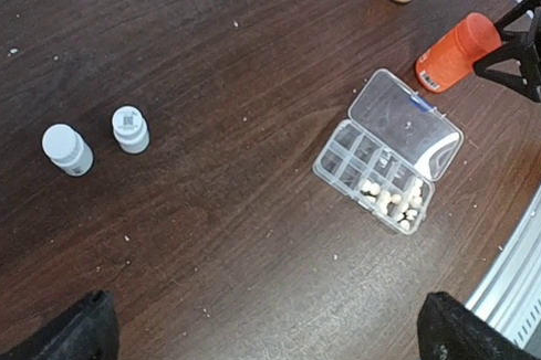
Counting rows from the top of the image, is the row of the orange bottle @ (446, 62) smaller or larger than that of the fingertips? The row number is smaller for the orange bottle @ (446, 62).
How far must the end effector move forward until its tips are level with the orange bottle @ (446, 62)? Looking down the gripper's axis, the fingertips are behind the orange bottle @ (446, 62) by 32 centimetres.
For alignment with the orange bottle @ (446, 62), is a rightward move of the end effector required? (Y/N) Y
